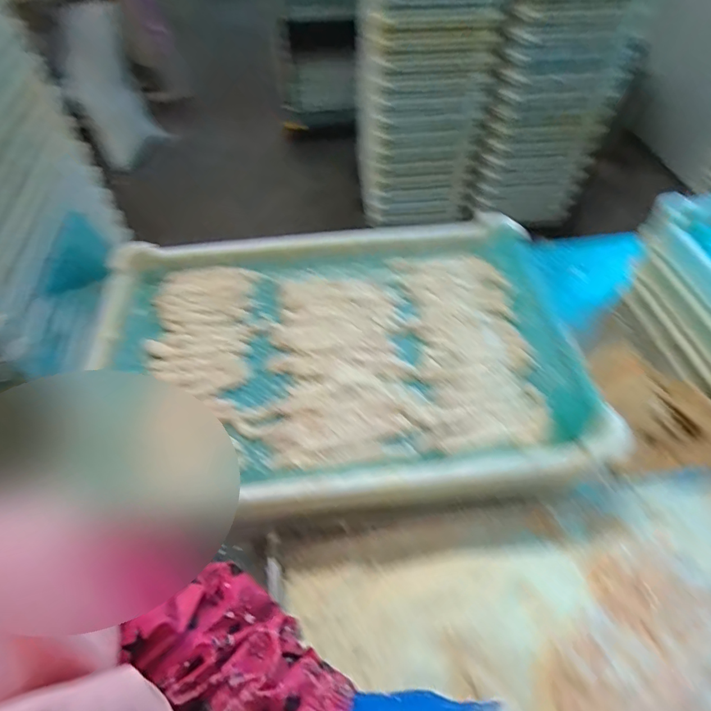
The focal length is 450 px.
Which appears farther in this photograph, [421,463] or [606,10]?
[606,10]

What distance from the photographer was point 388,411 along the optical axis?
1.736 feet

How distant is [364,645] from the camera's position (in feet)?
1.460

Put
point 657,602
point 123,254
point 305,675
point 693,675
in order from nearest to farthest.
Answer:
point 305,675 → point 693,675 → point 657,602 → point 123,254

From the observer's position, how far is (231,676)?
0.286 metres

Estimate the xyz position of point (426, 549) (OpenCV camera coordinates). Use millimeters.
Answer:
(80, 219, 508)

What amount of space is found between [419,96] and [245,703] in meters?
1.820

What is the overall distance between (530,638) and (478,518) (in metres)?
0.125

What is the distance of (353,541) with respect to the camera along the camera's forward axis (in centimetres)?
51.4

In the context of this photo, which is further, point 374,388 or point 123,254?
point 123,254

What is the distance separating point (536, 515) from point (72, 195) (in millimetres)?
1108

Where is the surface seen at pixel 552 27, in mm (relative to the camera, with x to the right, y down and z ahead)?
(636, -1058, 1449)

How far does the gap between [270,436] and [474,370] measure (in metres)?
0.260

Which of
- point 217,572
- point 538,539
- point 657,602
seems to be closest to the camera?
point 217,572

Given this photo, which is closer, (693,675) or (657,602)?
(693,675)

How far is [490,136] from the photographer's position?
5.717ft

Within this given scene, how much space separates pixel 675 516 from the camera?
0.507 meters

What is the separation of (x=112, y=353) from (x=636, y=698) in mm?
670

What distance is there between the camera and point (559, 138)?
5.713 feet

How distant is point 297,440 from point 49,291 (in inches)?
27.15

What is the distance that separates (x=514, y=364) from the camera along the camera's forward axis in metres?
0.574

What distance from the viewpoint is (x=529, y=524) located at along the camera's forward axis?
52.3cm

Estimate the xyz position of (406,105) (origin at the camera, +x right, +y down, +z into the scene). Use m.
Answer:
(0.191, -0.930, 1.670)
